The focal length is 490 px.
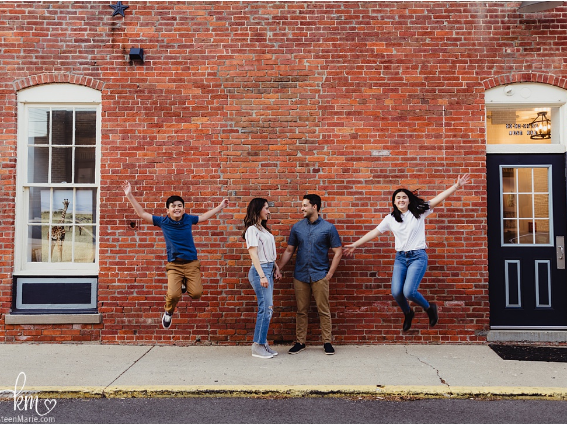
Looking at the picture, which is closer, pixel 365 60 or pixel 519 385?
pixel 519 385

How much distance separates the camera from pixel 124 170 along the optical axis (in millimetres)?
6886

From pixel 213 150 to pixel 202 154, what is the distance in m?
0.17

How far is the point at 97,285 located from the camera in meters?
6.91

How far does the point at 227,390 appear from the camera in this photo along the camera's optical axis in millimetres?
4884

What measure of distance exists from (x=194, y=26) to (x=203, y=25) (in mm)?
133

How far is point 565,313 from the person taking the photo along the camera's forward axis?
674cm

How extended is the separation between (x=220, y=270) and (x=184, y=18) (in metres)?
3.59

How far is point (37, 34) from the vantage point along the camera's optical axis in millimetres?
6955

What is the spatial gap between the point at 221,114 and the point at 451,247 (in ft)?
12.2

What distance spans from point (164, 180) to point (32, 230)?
2101 millimetres

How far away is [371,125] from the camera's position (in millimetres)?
6810

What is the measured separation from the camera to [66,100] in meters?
6.98

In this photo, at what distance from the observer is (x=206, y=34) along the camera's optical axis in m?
6.92

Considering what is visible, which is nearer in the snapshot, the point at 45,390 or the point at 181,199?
the point at 45,390

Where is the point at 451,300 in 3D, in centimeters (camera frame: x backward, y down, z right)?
(-669, 121, 231)

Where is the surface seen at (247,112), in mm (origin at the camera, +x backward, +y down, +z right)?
(-6872, -1400, -500)

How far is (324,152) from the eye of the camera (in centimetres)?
681

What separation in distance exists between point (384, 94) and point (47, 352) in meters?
5.66

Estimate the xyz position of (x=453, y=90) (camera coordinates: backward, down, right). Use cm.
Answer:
(-679, -170, 238)
